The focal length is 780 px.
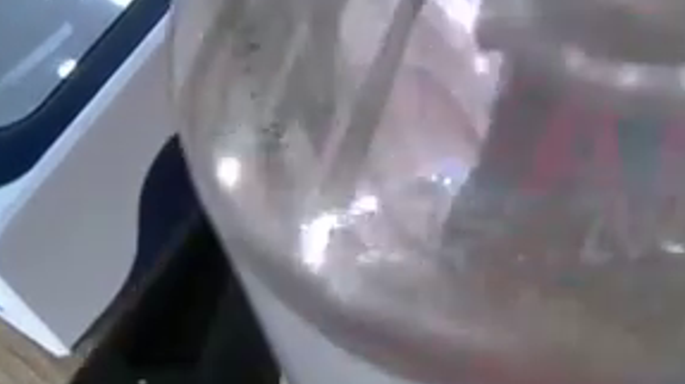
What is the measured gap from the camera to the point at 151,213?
0.715 ft

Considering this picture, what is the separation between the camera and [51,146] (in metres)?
0.187

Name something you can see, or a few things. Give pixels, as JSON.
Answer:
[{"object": "bottle", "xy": [588, 146]}]

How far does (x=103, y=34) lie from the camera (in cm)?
20.5

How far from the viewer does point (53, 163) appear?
186 mm

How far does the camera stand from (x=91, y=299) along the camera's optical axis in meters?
0.212

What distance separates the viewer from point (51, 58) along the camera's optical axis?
20.5 centimetres

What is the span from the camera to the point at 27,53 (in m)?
0.207

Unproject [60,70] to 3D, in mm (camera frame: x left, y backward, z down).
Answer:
(67, -202, -30)

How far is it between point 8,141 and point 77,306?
4.5 cm

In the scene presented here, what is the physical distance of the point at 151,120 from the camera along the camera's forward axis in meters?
0.205

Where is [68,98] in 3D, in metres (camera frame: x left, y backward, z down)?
(0.063, -0.195, -0.022)
